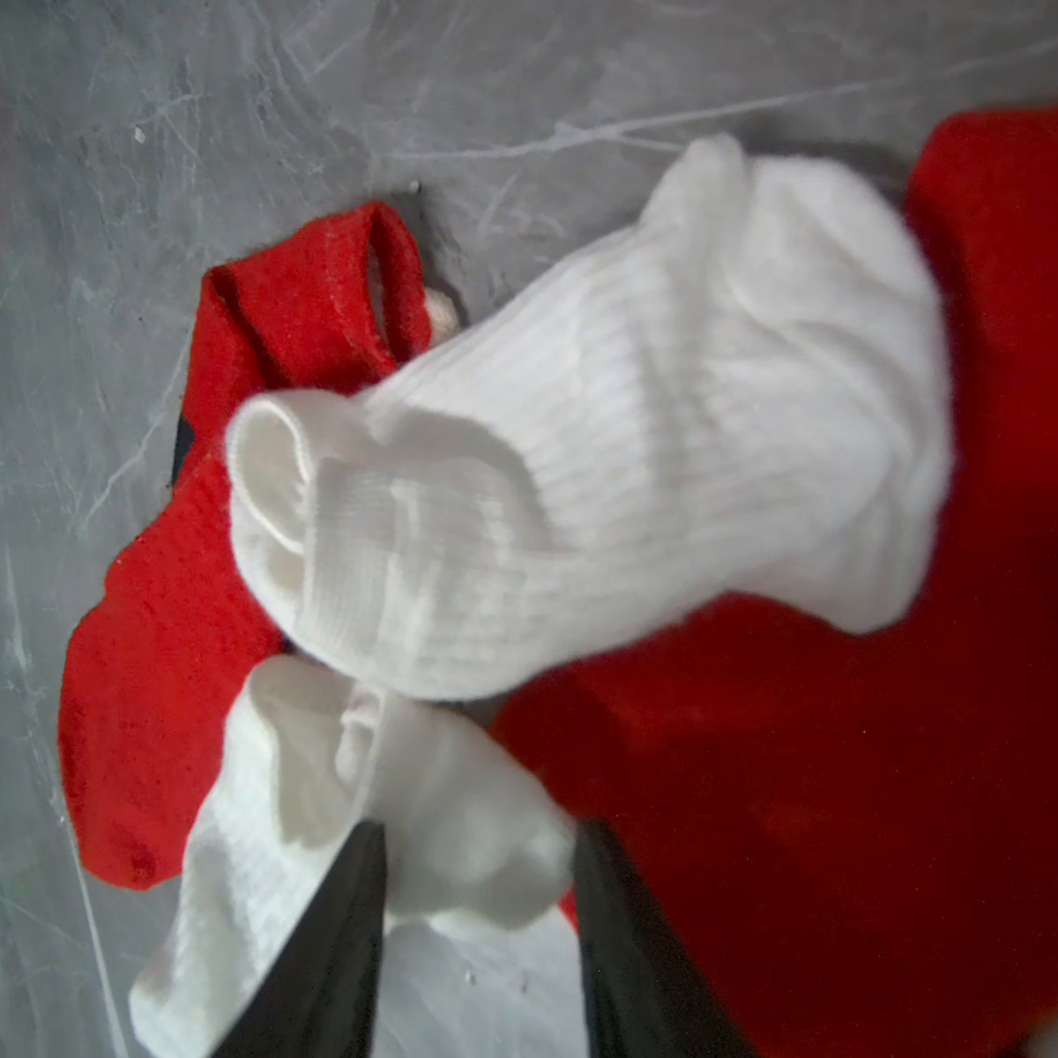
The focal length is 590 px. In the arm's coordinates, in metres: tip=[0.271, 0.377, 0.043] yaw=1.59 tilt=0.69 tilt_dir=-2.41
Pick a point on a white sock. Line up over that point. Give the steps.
White sock: pixel (412, 805)
Going straight down, the gripper lands at: (465, 852)
Error right in the image ≈ -0.007 m
Error up in the image ≈ 0.007 m
Image right, in the arm's axes = (cos(yaw), sin(yaw)) = (cos(1.59), sin(1.59)) = (-0.019, 1.000)
Image up, in the arm's axes = (-sin(yaw), cos(yaw)) = (-1.000, -0.019)
Move = error right × image right + error up × image up = -0.007 × (-0.019, 1.000) + 0.007 × (-1.000, -0.019) = (-0.007, -0.007) m
New position = tip + move = (0.271, 0.377) + (-0.007, -0.007) = (0.264, 0.370) m
Length of the move = √((-0.007)² + (-0.007)²) = 0.010 m
Lined up already (within 0.02 m)? 0.010 < 0.02, so yes
